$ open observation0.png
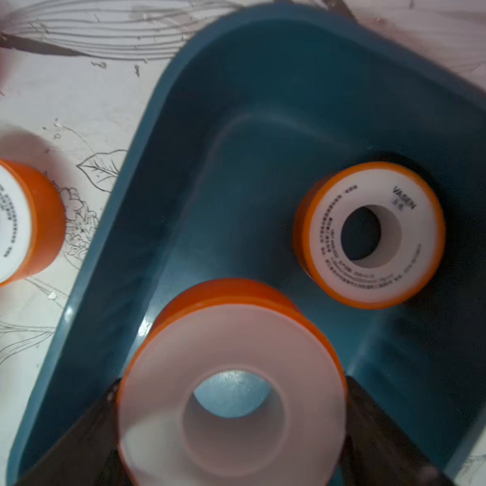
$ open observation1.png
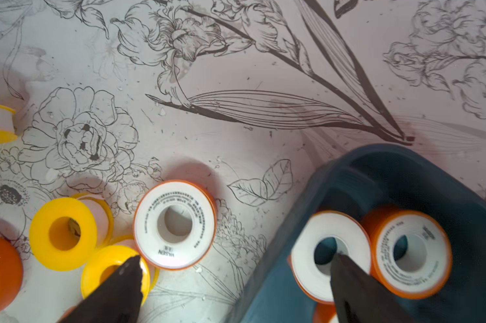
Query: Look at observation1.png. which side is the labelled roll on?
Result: left
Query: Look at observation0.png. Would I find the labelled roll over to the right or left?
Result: right
